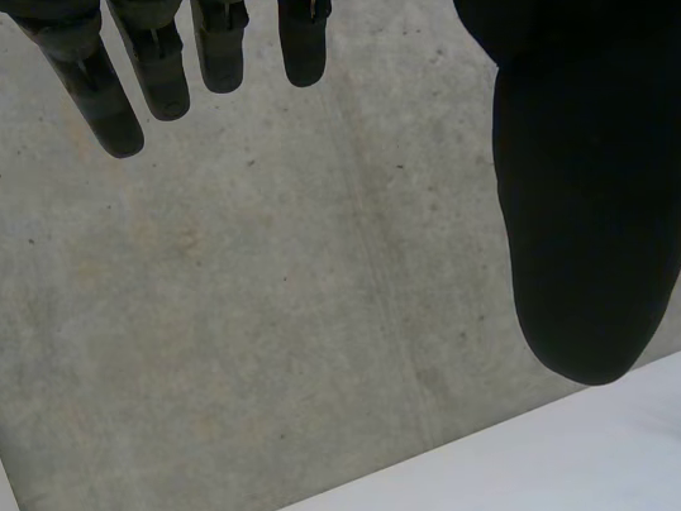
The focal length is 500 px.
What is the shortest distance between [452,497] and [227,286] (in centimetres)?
40.5

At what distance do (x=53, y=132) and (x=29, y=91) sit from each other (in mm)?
59

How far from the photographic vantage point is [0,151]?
63.6 centimetres

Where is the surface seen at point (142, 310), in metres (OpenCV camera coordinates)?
(-0.273, 0.076, 0.671)

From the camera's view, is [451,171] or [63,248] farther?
[451,171]

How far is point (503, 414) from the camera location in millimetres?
780

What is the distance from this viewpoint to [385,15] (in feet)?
2.444

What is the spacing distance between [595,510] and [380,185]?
0.483 m

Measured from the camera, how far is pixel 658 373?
79.0 cm

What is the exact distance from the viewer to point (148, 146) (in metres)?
0.674

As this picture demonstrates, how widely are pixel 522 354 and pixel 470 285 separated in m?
0.143

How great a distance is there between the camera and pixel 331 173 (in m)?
0.726

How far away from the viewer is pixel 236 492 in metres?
0.694

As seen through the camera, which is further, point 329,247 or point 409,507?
point 329,247

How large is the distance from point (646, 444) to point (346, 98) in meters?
0.604

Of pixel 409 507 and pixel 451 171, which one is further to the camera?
pixel 451 171

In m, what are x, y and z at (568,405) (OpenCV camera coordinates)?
(0.354, 0.233, 0.771)

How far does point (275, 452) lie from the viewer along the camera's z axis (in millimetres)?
707

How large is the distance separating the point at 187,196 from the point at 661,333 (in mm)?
795

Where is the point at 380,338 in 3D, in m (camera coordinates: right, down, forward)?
(0.059, 0.124, 0.741)

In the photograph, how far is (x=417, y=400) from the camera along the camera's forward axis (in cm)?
75.2
